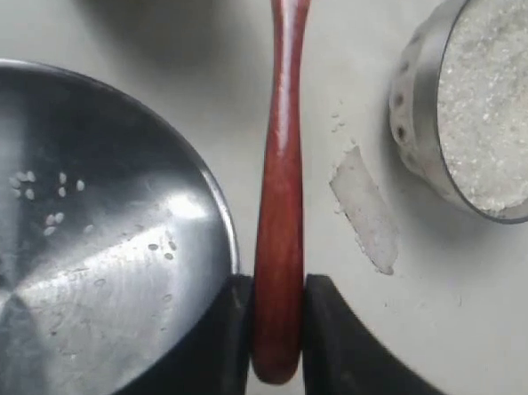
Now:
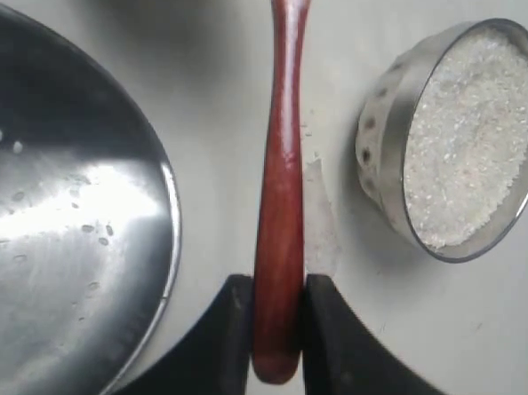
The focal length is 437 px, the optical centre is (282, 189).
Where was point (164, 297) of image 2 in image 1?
hidden
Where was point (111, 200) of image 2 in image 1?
[168, 217]
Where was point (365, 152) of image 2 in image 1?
[400, 129]
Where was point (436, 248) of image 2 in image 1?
[496, 212]
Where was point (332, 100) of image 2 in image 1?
[359, 86]
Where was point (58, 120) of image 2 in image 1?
[110, 155]
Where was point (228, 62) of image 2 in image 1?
[251, 71]
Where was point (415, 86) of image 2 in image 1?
[435, 53]
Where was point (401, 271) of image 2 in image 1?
[467, 243]
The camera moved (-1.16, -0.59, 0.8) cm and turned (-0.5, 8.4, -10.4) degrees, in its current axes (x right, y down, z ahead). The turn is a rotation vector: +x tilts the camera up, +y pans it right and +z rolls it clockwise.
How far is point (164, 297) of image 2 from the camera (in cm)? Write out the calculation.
Same point in image 1: hidden, so can't triangulate
Estimated depth ≈ 21.8 cm
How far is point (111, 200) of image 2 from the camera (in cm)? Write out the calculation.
Same point in image 1: (168, 217)
Lens distortion: small
Corrected for the turn = (168, 217) rotated by (0.5, -8.4, 10.4) degrees = (94, 186)
Parallax in x = 94 − 111 = -17 px
Pixels from centre = 94 − 282 = -188 px
Depth = (focal length × move right − pixels from centre × move ahead) / parallax = (437 × (-1.16) − (-188) × 0.8) / (-17) = (-506.92 − (-150.4)) / (-17) = -356.52 / (-17) = 21.0 cm
